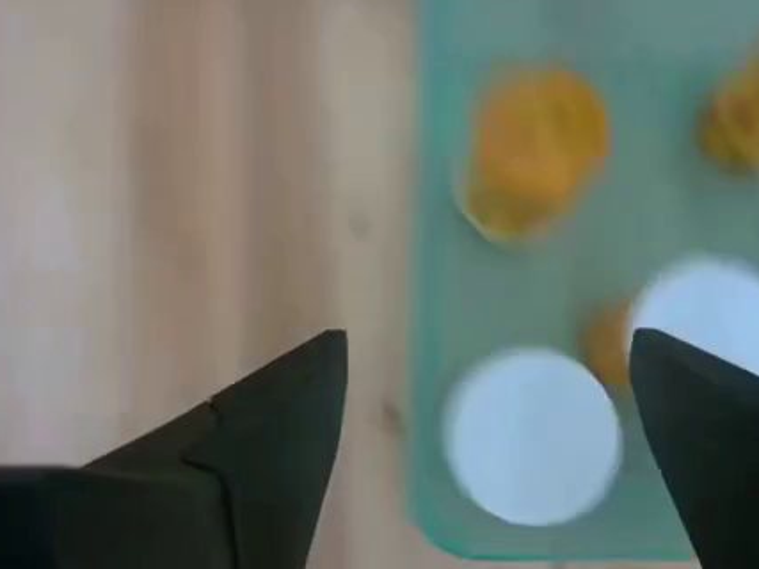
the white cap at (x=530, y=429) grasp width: 2 in
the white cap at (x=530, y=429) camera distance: 6 in
